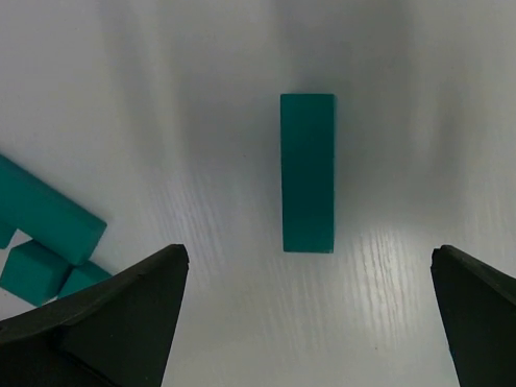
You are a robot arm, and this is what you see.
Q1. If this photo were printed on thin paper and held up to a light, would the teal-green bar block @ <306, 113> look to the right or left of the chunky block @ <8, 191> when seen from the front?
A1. right

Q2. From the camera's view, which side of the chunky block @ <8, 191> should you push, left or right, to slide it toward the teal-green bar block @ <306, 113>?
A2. left

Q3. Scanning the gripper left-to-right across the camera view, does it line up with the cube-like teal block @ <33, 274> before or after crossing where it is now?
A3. before

